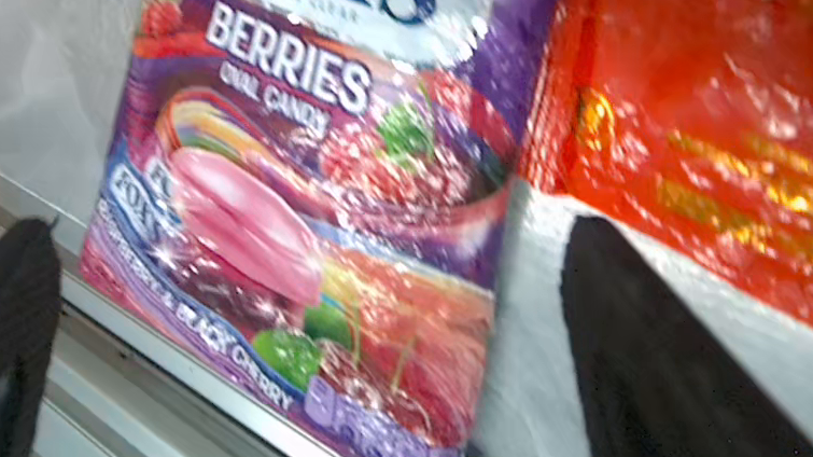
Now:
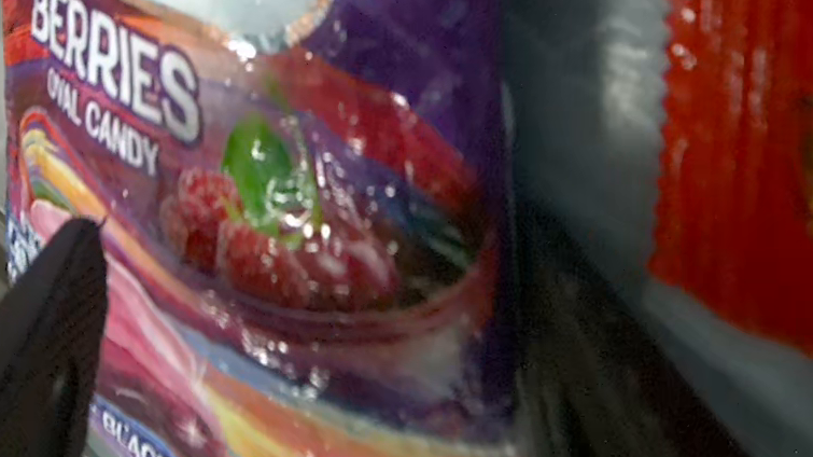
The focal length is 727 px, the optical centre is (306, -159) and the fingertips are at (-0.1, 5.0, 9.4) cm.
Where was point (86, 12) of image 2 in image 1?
[275, 33]
